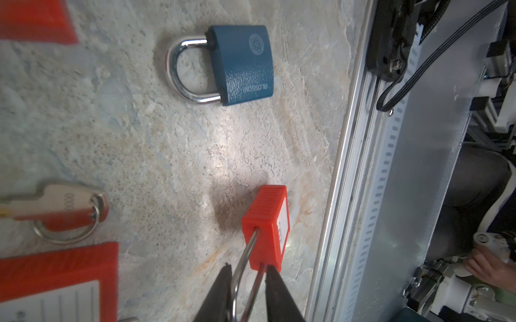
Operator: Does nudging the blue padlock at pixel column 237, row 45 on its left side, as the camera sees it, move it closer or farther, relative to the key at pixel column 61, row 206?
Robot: farther
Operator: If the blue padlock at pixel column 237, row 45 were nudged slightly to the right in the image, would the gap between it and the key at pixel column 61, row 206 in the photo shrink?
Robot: no
